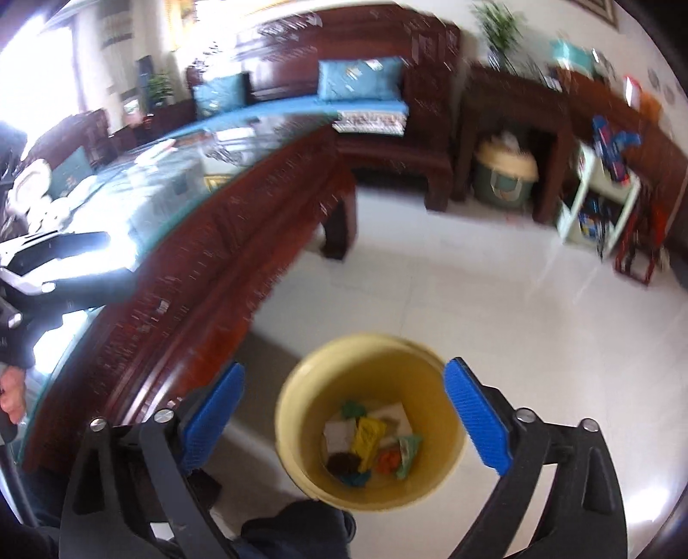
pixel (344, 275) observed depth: 906 mm.
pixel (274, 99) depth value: 1474 mm.
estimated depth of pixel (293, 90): 1397 mm.
